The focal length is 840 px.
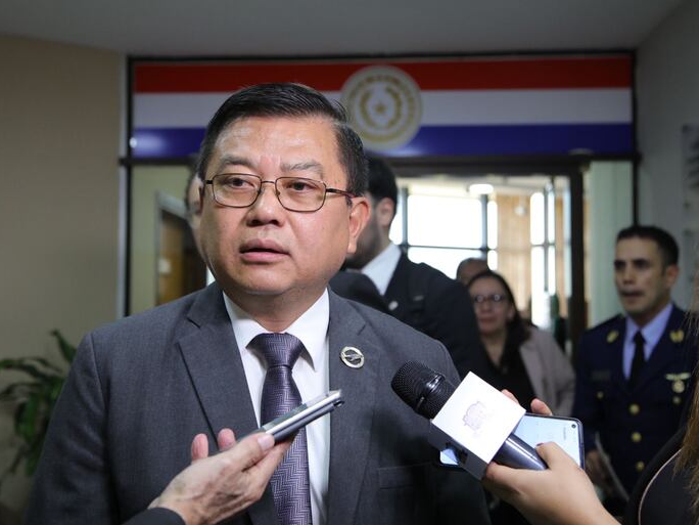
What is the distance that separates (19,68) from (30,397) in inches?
79.4

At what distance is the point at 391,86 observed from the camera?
5.42 metres

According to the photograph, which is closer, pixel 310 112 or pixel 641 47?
pixel 310 112

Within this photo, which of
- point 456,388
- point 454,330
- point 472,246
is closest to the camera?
point 456,388

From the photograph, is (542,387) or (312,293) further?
(542,387)

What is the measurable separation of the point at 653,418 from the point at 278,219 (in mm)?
1982

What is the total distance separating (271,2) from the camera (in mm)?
4555

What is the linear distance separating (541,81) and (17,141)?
3302 mm

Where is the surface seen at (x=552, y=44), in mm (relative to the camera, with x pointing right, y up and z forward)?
(1269, 1362, 5259)

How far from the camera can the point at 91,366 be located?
1.33 metres

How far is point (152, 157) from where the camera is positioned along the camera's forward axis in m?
5.45

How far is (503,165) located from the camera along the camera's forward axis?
211 inches

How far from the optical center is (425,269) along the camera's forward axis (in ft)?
8.20

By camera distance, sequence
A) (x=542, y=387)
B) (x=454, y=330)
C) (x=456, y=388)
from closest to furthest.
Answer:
(x=456, y=388)
(x=454, y=330)
(x=542, y=387)

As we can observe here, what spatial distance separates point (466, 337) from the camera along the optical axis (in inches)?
95.0

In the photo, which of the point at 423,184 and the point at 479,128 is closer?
the point at 479,128

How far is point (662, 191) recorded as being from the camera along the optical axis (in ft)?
16.0

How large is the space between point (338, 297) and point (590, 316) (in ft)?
13.6

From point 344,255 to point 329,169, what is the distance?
0.54 ft

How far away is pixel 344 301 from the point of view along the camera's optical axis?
156 cm

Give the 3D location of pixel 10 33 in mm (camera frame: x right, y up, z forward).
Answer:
(-2066, 1396, 5155)

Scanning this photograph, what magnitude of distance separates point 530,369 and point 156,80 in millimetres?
3221

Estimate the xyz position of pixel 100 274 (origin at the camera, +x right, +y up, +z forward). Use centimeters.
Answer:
(-158, -8, 537)
